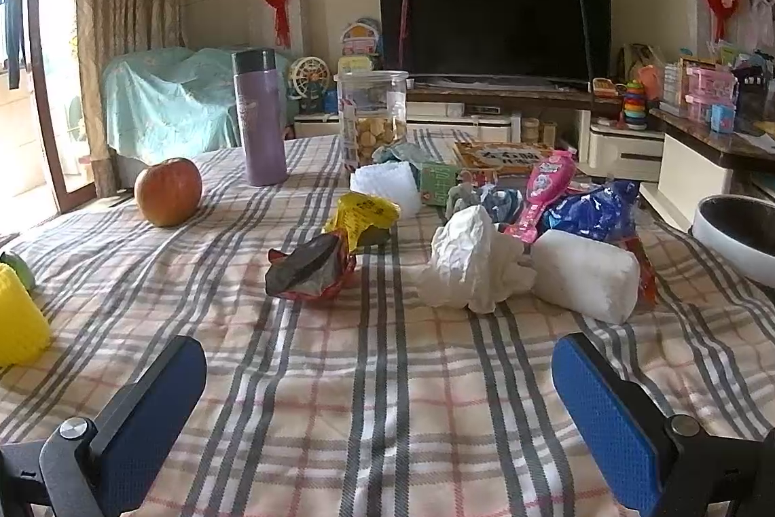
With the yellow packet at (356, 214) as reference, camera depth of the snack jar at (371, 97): farther.
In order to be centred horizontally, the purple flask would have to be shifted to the right.
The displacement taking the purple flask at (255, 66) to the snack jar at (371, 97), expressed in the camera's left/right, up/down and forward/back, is 6 inches right, 2 inches down and 0 inches forward.
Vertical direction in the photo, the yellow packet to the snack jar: up.
